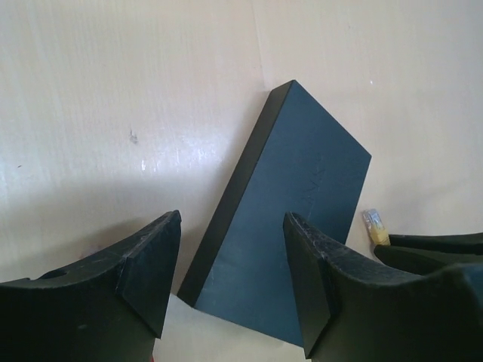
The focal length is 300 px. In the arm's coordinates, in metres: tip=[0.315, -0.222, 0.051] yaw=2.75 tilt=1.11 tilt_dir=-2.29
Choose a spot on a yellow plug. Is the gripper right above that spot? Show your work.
Yellow plug: at (375, 227)
Spot straight below the gripper: (198, 218)
Offset right in the picture ≈ 0.176 m
Offset up in the picture ≈ -0.009 m
Picture right, in the arm's axes = (cos(yaw), sin(yaw)) = (cos(2.75), sin(2.75)) = (-0.924, 0.382)
Picture up, in the arm's axes = (-sin(yaw), cos(yaw)) = (-0.382, -0.924)
Move = offset right × picture right + offset up × picture up = 0.176 × (-0.924, 0.382) + (-0.009) × (-0.382, -0.924) = (-0.159, 0.076) m
New position = tip + move = (0.315, -0.222) + (-0.159, 0.076) = (0.156, -0.146) m
Distance to move = √((-0.159)² + 0.076²) = 0.176 m
Lined up (within 0.02 m)? 0.176 ≥ 0.02, so no
